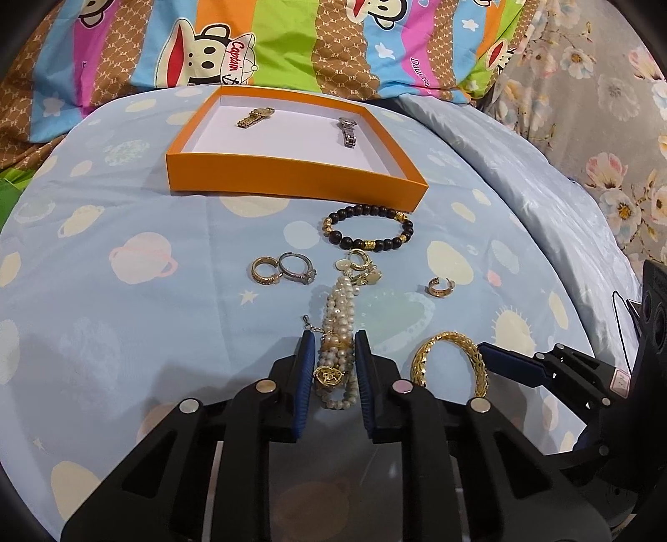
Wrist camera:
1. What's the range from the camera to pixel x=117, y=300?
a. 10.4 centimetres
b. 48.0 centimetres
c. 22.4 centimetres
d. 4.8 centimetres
a
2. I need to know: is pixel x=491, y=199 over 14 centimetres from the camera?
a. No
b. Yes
b
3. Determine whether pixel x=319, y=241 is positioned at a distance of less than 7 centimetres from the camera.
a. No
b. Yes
a
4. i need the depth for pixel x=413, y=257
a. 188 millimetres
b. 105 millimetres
a
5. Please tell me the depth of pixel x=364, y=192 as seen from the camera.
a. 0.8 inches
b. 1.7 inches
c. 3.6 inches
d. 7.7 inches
d
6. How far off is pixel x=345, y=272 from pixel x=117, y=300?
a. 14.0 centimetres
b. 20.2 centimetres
a
